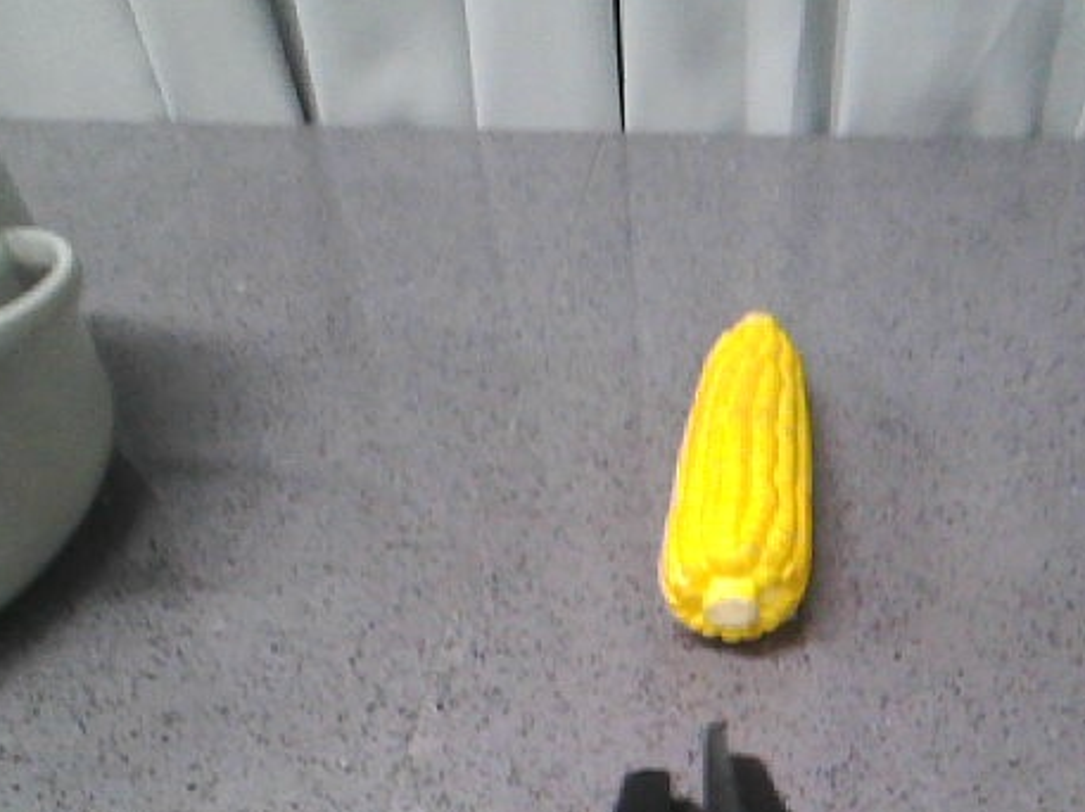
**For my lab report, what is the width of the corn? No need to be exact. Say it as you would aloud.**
Five centimetres

